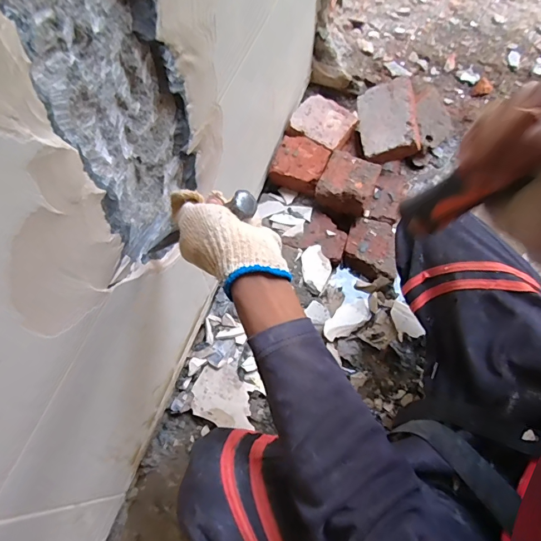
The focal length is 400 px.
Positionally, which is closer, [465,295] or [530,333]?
[530,333]

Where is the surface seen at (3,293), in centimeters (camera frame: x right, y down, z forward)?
(-17.2, 1.5, 26.0)

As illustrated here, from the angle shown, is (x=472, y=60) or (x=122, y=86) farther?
(x=472, y=60)

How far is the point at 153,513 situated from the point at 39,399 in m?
0.411

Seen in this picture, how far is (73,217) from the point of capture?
310 mm

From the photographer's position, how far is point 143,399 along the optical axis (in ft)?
1.814

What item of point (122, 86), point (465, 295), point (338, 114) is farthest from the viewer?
point (338, 114)

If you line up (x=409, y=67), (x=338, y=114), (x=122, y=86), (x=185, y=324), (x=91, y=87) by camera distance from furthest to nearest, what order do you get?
(x=409, y=67) > (x=338, y=114) > (x=185, y=324) > (x=122, y=86) > (x=91, y=87)

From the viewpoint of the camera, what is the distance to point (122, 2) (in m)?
0.307

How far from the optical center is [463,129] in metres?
0.925

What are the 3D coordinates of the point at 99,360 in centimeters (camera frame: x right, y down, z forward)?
(-17.9, 9.4, 42.3)

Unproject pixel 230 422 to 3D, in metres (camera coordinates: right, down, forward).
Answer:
(-0.064, 0.245, 0.653)

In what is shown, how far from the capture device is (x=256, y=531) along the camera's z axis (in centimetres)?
34.0

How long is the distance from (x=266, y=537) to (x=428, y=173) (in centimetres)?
79.4

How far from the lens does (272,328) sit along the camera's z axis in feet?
1.035

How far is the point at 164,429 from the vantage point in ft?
2.212

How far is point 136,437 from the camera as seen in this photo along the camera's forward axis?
0.570 m

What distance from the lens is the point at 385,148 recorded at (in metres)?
0.793

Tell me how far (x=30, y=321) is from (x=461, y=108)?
3.212 feet

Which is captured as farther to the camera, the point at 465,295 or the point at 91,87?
the point at 465,295

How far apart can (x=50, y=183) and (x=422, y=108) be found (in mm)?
785

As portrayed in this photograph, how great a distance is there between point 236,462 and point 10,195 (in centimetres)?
28.1

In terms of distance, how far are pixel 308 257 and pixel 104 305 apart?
1.474ft
